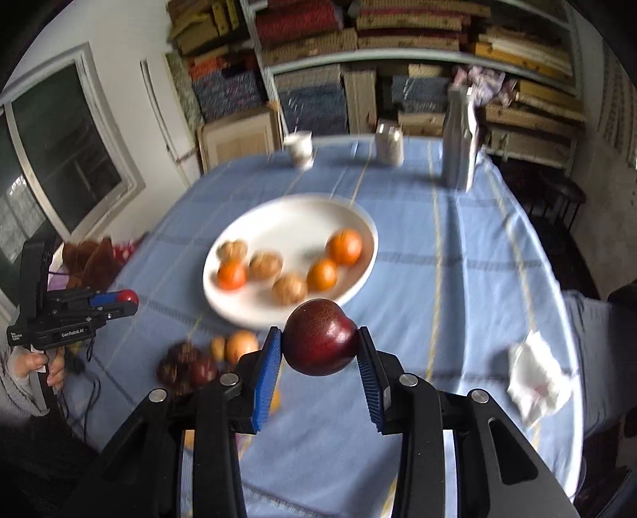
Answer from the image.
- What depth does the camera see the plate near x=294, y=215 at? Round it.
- Around 42 cm.
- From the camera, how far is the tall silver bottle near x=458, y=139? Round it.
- Around 35 cm.
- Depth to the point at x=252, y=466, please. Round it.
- Around 18 cm.
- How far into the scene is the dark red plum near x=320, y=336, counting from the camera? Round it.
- Around 11 cm.
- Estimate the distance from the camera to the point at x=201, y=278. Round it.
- Around 39 cm.
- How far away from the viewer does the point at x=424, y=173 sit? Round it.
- Around 48 cm.
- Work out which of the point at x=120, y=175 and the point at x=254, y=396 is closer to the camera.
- The point at x=254, y=396.
